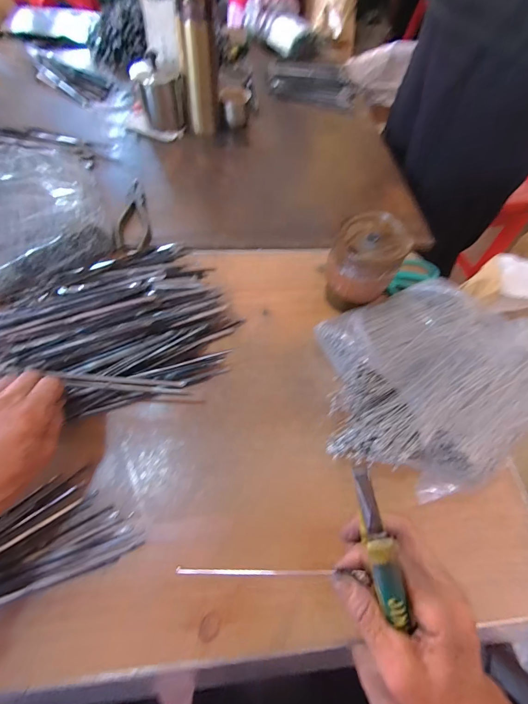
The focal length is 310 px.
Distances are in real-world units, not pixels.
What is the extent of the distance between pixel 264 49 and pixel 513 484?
1.121 metres

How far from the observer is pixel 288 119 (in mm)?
669

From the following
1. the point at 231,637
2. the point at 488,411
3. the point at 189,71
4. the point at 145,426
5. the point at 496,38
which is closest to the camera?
the point at 231,637

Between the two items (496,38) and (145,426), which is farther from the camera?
(496,38)

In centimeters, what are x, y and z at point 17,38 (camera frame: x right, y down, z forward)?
(-57.2, -72.8, 72.2)

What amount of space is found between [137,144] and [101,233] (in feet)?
0.970

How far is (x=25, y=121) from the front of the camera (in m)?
0.590

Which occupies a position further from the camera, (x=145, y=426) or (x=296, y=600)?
(x=145, y=426)

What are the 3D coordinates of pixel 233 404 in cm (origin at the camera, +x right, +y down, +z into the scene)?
(-3.6, 6.3, 37.0)

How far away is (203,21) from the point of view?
19.82 inches

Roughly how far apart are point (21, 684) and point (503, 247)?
1.384 m

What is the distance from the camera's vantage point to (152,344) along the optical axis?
366 millimetres

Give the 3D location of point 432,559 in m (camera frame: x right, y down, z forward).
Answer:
(0.121, 0.149, 0.223)

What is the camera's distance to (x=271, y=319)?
0.430 m

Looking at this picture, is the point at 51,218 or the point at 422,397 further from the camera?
the point at 51,218

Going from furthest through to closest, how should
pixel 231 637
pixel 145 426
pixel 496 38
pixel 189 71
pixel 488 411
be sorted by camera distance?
pixel 189 71 → pixel 496 38 → pixel 145 426 → pixel 488 411 → pixel 231 637

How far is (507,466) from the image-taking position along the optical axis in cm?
35.0

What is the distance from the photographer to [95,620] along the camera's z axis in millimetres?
268

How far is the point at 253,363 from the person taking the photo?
39.9 centimetres

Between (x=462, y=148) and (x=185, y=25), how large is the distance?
51.1cm

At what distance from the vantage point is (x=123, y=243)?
1.517ft

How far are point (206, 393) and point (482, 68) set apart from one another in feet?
2.102

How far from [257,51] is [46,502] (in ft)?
3.632
